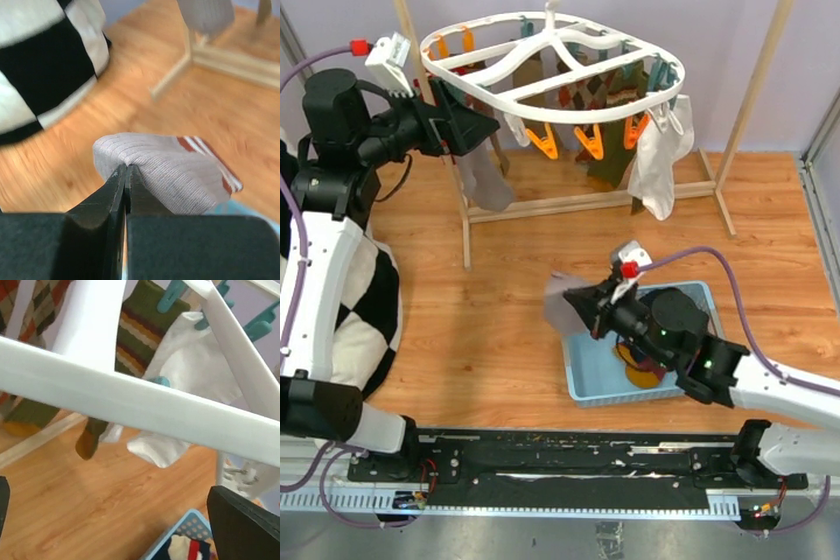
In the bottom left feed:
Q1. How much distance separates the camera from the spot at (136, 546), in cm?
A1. I'd estimate 63.3 cm.

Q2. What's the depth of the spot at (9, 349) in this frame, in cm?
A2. The spot at (9, 349) sits about 10.3 cm away.

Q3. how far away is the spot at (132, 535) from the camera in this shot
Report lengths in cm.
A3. Estimated at 64.2 cm.

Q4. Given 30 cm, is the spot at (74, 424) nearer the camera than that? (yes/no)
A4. No

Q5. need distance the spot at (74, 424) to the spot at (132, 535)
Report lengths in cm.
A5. The distance is about 24.7 cm.

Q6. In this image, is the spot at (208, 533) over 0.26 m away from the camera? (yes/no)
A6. Yes

